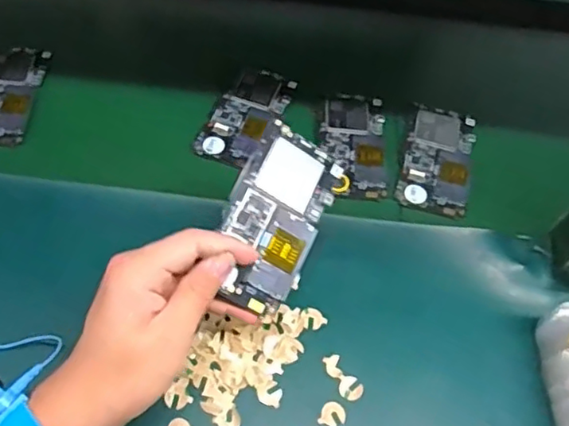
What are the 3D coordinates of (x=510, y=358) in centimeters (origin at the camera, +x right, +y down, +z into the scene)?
(17.5, 11.3, 47.3)

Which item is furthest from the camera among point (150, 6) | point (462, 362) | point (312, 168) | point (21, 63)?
point (150, 6)

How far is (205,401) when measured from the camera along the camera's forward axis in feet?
1.412

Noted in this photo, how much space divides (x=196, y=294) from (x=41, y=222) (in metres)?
0.190

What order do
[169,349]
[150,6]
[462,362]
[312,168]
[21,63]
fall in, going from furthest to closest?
[150,6], [21,63], [462,362], [312,168], [169,349]

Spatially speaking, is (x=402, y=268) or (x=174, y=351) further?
(x=402, y=268)

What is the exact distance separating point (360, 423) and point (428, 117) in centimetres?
31.0

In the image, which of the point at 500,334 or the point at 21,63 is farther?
the point at 21,63

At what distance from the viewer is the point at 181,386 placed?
0.435 m

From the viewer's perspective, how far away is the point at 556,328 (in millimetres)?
464

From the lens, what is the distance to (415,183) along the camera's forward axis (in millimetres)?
558

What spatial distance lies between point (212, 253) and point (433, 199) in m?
0.254

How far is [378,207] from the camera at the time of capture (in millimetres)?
543

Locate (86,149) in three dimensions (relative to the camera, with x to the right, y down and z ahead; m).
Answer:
(-0.203, -0.065, 0.601)

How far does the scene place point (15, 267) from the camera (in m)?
0.469

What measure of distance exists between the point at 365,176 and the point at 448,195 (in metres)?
0.076

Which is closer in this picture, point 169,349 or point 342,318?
point 169,349

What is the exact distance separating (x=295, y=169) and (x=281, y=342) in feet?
0.443

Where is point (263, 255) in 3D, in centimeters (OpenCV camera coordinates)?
(-1.4, 2.9, 40.5)

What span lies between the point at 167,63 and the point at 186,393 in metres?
0.497

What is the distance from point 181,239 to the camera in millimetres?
364

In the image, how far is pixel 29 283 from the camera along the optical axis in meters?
0.466

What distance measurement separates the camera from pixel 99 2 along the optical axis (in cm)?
69.8
